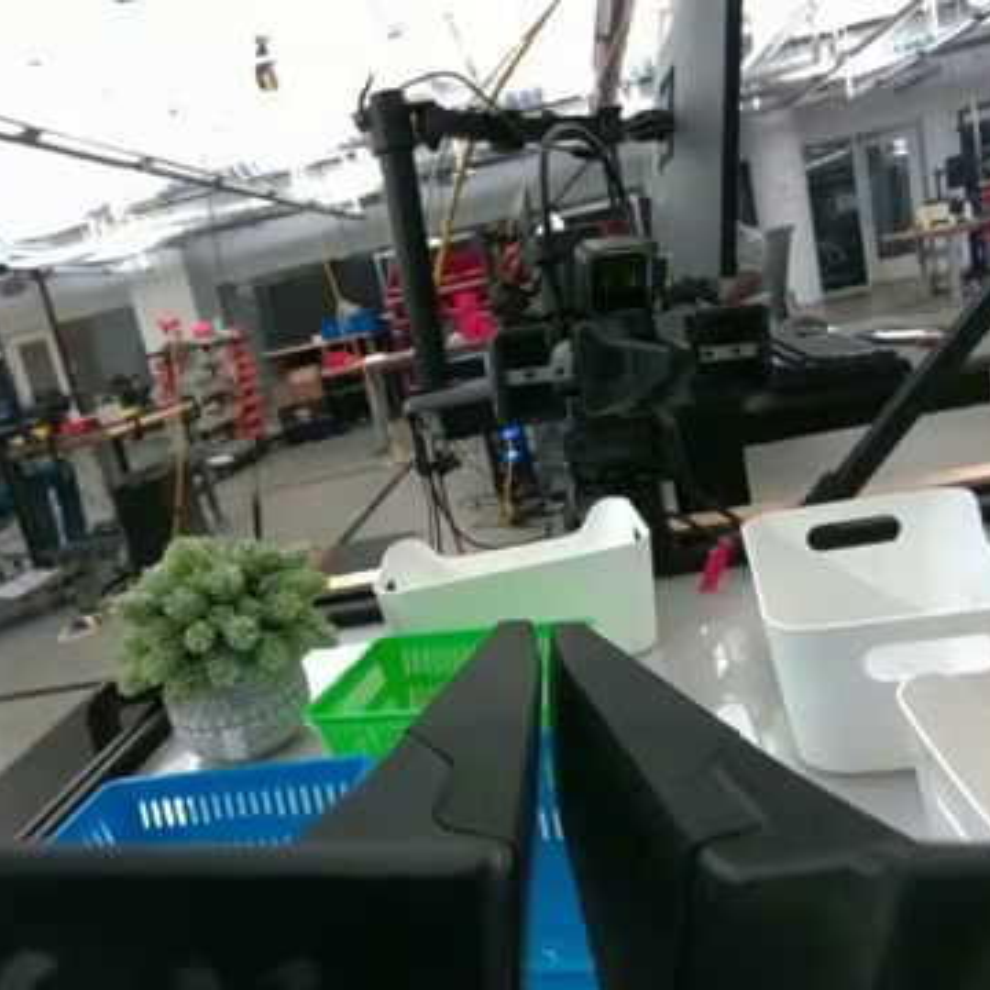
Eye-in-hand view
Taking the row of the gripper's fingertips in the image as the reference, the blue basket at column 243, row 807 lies below it.
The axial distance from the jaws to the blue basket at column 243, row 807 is 26.2 cm.
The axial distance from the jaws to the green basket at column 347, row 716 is 34.1 cm.
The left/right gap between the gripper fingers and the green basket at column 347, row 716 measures 7.7 cm to the left.
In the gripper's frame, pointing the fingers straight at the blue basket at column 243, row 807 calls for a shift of 11.9 cm to the left and 23.4 cm down.
